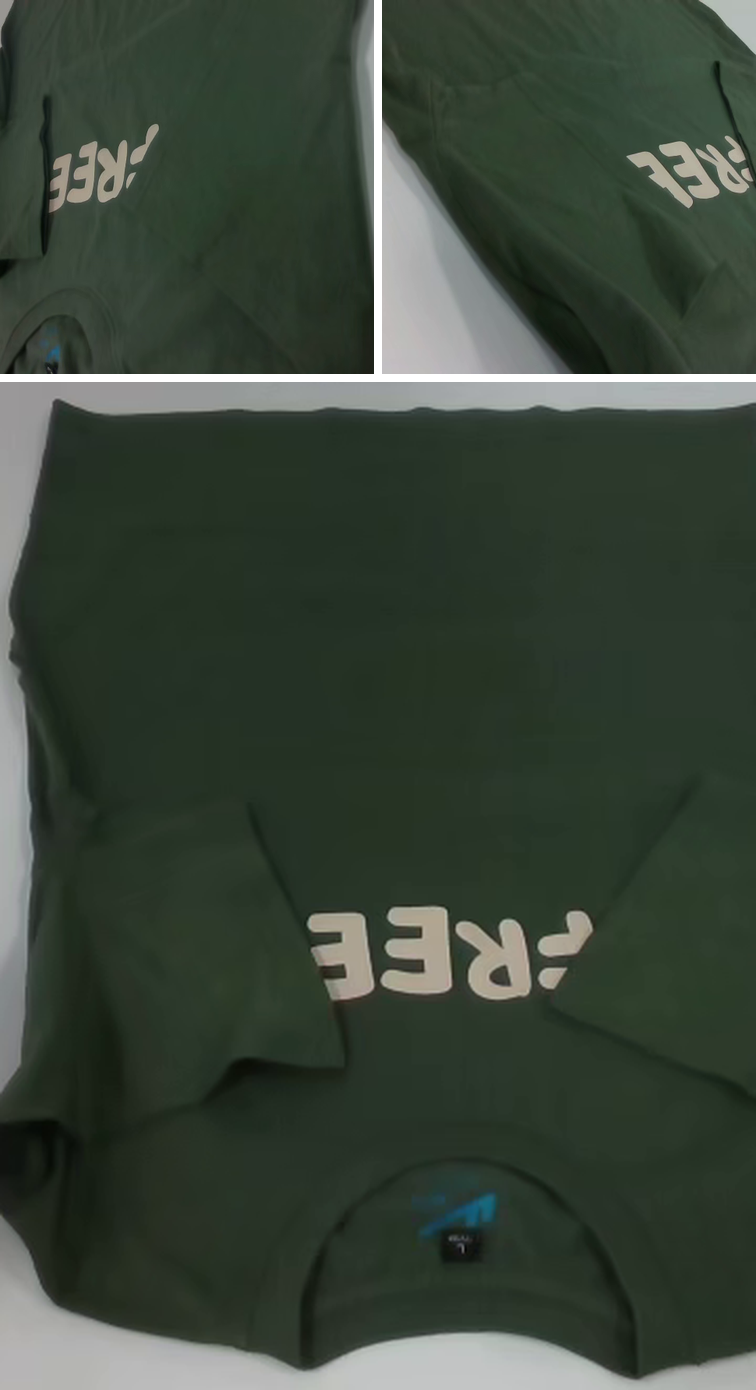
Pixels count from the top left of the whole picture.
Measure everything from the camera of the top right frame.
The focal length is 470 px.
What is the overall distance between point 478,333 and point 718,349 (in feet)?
0.440

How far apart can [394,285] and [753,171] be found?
314 mm

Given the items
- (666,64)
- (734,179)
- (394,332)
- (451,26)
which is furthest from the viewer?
(666,64)

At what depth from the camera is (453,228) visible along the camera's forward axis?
0.237 meters

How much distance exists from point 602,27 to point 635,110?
0.114 metres

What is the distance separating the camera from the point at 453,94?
0.293m

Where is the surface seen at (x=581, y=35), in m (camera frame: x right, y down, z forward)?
(0.011, -0.134, 0.421)

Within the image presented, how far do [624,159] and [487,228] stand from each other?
0.436 feet

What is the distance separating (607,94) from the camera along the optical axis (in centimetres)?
37.8

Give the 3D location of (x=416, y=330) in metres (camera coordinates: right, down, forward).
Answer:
(-0.063, 0.060, 0.199)

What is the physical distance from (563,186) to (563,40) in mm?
169

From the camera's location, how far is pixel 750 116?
469 millimetres

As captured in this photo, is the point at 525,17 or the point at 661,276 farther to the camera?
the point at 525,17

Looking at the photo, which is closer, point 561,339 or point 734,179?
point 561,339

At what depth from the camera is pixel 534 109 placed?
0.322m

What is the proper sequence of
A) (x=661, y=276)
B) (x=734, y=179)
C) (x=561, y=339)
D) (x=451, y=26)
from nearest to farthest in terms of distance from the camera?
(x=561, y=339) → (x=661, y=276) → (x=451, y=26) → (x=734, y=179)

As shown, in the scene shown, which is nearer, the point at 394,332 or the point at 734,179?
the point at 394,332

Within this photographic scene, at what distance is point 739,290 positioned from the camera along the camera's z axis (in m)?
0.303

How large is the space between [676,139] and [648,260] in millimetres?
140

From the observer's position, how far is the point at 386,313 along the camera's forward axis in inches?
7.78

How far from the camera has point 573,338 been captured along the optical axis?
0.225 meters

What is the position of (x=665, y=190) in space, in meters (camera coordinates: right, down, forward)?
(0.068, 0.002, 0.331)

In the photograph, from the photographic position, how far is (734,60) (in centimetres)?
54.3
